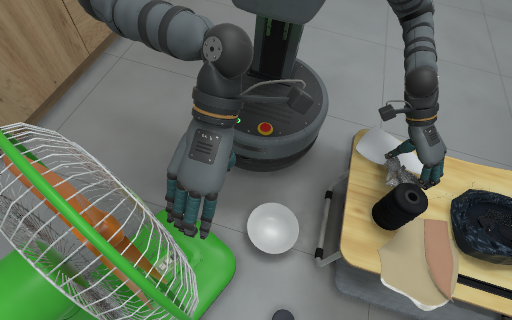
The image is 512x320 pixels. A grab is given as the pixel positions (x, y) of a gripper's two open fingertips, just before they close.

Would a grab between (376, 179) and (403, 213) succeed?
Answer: No

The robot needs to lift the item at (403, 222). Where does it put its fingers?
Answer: [[389, 187], [420, 220]]

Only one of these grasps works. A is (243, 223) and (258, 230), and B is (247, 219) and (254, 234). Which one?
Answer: A

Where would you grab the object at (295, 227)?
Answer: [[281, 234], [298, 242]]

